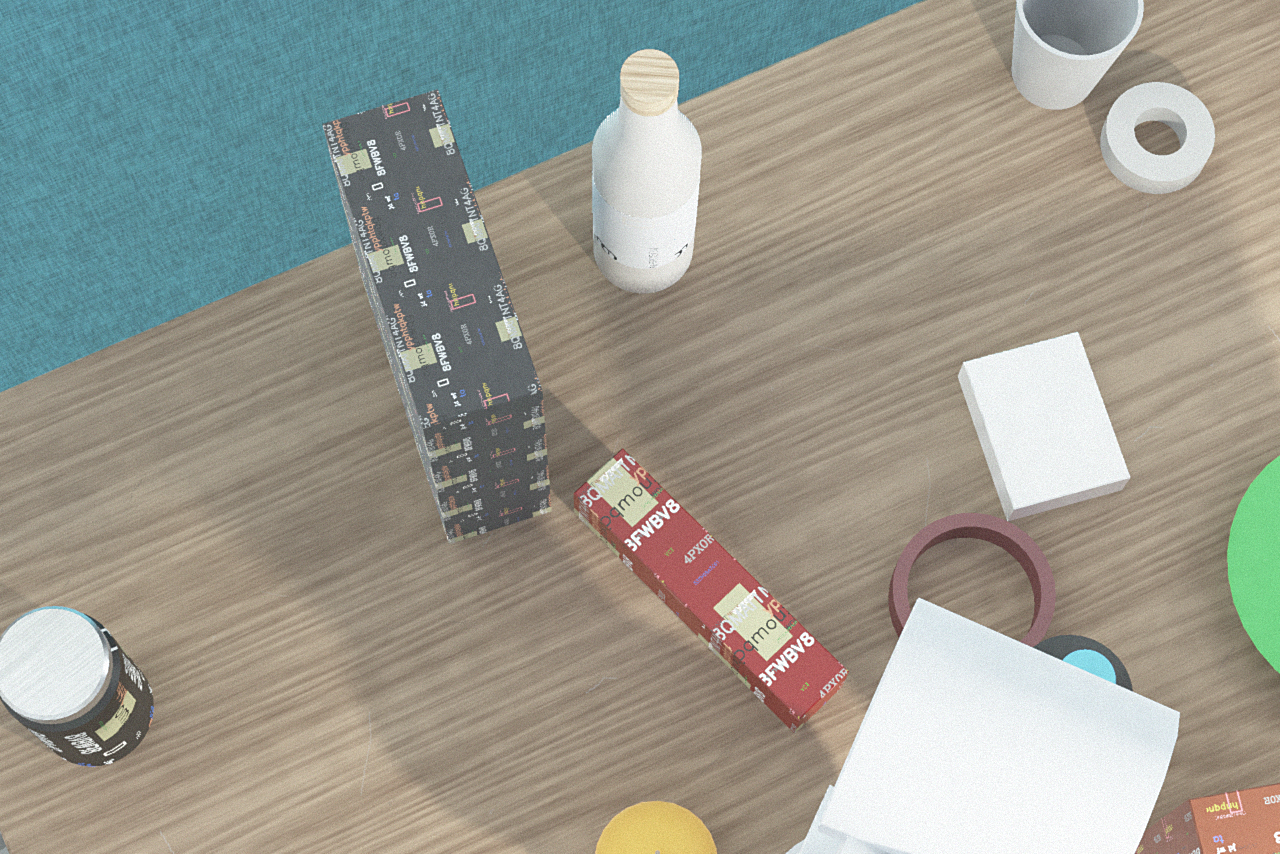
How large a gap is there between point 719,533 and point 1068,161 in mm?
319

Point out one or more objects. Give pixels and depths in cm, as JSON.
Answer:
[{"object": "cup", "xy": [1070, 34], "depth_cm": 152.3}]

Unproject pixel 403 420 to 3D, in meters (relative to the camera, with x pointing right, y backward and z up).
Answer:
(-0.138, -1.449, 0.004)

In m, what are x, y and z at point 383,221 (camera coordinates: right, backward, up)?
(-0.130, -1.253, 0.104)

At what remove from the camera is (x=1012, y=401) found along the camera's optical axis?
143.0 cm

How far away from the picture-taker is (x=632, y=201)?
1346mm

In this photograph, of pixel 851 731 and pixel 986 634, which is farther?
pixel 851 731

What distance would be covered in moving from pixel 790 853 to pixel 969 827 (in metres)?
0.394

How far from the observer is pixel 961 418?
4.770 feet

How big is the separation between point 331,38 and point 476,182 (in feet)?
1.329

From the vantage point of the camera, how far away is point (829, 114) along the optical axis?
1.513 meters

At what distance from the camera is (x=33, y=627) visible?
1.278m

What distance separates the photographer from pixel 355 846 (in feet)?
4.501

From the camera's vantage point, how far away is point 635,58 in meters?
1.268

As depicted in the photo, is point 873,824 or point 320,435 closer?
point 873,824

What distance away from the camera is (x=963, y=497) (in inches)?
56.65

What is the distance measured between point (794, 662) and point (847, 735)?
6.2 cm

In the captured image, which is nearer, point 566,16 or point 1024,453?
point 1024,453
